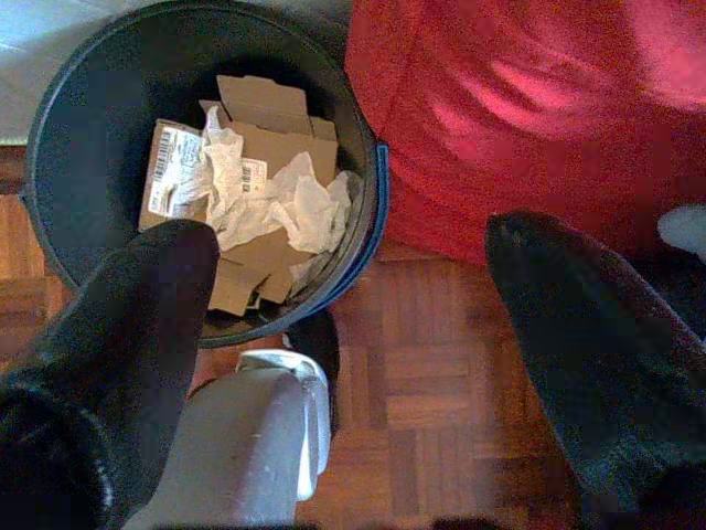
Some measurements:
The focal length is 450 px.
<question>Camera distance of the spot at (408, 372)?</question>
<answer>approximately 65.1cm</answer>
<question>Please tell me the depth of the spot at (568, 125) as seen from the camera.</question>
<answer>approximately 27.9cm</answer>
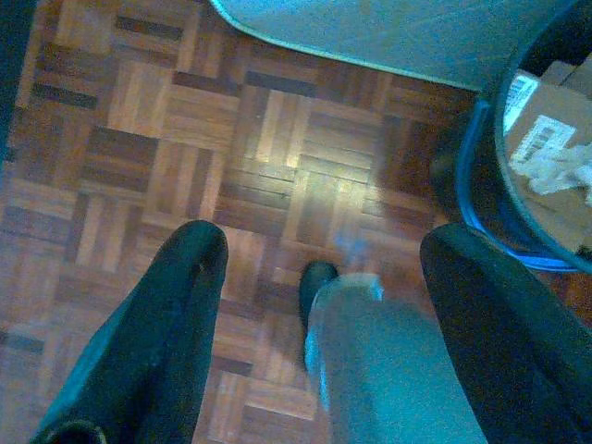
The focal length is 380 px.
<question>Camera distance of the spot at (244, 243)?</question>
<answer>approximately 63.5cm</answer>
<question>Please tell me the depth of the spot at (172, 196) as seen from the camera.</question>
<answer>approximately 63.7cm</answer>
